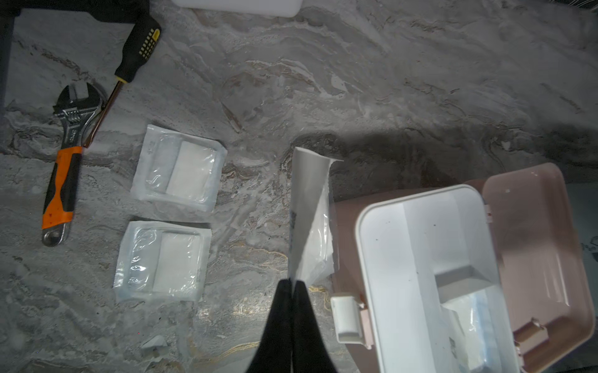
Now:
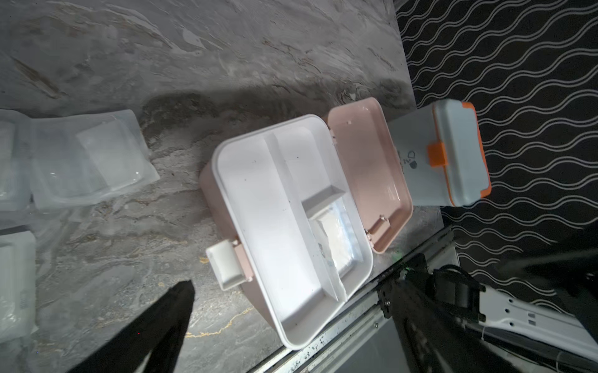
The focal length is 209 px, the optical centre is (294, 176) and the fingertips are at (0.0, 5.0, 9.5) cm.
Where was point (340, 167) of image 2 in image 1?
[493, 253]
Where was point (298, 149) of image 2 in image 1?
[438, 217]
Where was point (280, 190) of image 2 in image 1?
[409, 258]
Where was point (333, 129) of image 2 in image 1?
[489, 203]
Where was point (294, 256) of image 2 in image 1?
[414, 337]
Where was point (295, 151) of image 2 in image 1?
[434, 218]
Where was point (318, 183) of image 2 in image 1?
[454, 259]
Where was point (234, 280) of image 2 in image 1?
[349, 336]
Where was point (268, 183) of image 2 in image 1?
[399, 247]
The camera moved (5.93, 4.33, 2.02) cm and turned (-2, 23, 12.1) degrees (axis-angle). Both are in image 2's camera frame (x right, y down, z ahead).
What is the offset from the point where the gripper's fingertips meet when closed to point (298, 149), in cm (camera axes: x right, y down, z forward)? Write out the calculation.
Match in image 1: (438, 217)
Lens distortion: small
Corrected for the turn = (438, 217) rotated by (2, -23, -12.1) degrees = (340, 185)
Disparity in x = 340 − 298 = 42 px
Pixels from centre = 340 − 294 = 46 px
Depth = (focal length × move right − pixels from centre × move ahead) ÷ disparity = (209 × 5.93 − 46 × 2.02) ÷ 42 = (1239.37 − 92.92) ÷ 42 = 1146.45 ÷ 42 = 27.3 cm
Right of the camera ≈ 0.6 cm
Down from the camera ≈ -3.3 cm
Offset = (right, down, depth) − fingertips = (0.6, -3.3, 27.3) − (0.0, 5.0, 9.5) = (0.6, -8.3, 17.8) cm
Between the fingers? no
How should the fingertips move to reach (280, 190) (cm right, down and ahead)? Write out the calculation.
Match in image 1: (409, 258)
Lens distortion: small
Corrected for the turn = (409, 258) rotated by (2, -23, -12.1) degrees = (327, 226)
Disparity in x = 327 − 280 = 47 px
Pixels from centre = 327 − 294 = 33 px
Depth = (focal length × move right − pixels from centre × move ahead) ÷ disparity = (209 × 5.93 − 33 × 2.02) ÷ 47 = (1239.37 − 66.66) ÷ 47 = 1172.71 ÷ 47 = 25.0 cm
Right of the camera ≈ -1.7 cm
Down from the camera ≈ 1.5 cm
Offset = (right, down, depth) − fingertips = (-1.7, 1.5, 25.0) − (0.0, 5.0, 9.5) = (-1.7, -3.5, 15.5) cm
Between the fingers? no
